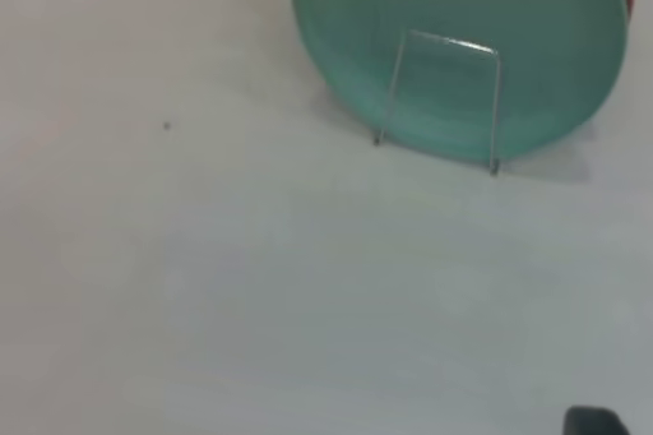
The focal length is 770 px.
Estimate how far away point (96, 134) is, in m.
0.533
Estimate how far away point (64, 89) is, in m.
0.551
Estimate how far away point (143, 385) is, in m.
0.445
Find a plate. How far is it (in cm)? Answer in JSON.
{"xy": [536, 10], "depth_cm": 48.8}
